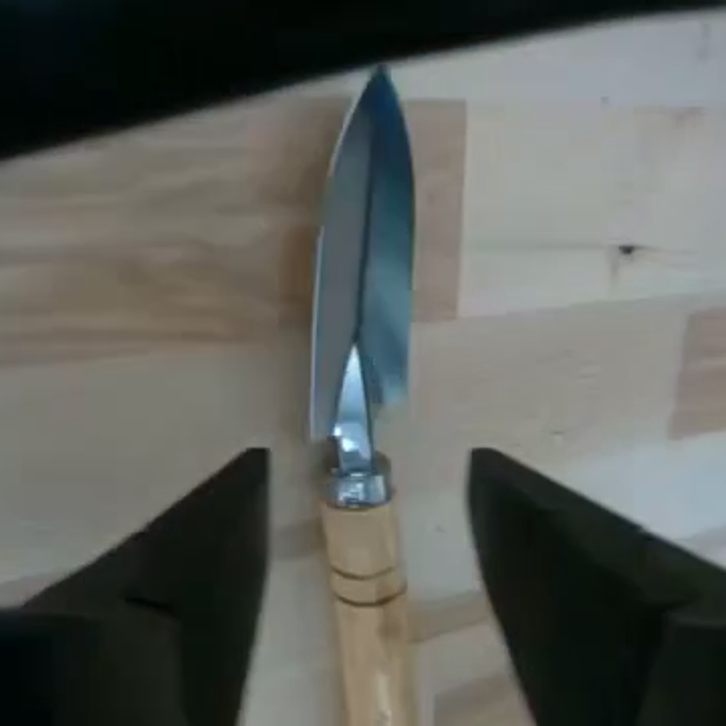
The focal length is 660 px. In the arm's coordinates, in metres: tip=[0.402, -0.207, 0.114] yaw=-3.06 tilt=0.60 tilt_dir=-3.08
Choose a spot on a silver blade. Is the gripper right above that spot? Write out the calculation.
Silver blade: at (361, 303)
Going straight down, the gripper lands at: (246, 395)
Offset right in the image ≈ 0.016 m
Offset up in the image ≈ 0.023 m
Image right, in the arm's axes = (cos(yaw), sin(yaw)) = (cos(-3.06), sin(-3.06)) = (-0.997, -0.082)
Image up, in the arm's axes = (-sin(yaw), cos(yaw)) = (0.082, -0.997)
Move = offset right · image right + offset up · image up = 0.016 · (-0.997, -0.082) + 0.023 · (0.082, -0.997) = (-0.014, -0.024) m
Target = tip + move = (0.402, -0.207) + (-0.014, -0.024) = (0.388, -0.231) m
Length of the move = √((-0.014)² + (-0.024)²) = 0.028 m
Lined up (within 0.02 m)? 0.028 ≥ 0.02, so no
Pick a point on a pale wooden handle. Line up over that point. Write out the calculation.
Pale wooden handle: at (366, 614)
Going straight down, the gripper lands at: (246, 395)
Offset right in the image ≈ 0.015 m
Offset up in the image ≈ -0.049 m
Image right, in the arm's axes = (cos(yaw), sin(yaw)) = (cos(-3.06), sin(-3.06)) = (-0.997, -0.082)
Image up, in the arm's axes = (-sin(yaw), cos(yaw)) = (0.082, -0.997)
Move = offset right · image right + offset up · image up = 0.015 · (-0.997, -0.082) + (-0.049) · (0.082, -0.997) = (-0.019, 0.048) m
Target = tip + move = (0.402, -0.207) + (-0.019, 0.048) = (0.383, -0.159) m
Length of the move = √((-0.019)² + 0.048²) = 0.052 m
Lined up already (within 0.02 m)? 0.052 ≥ 0.02, so no
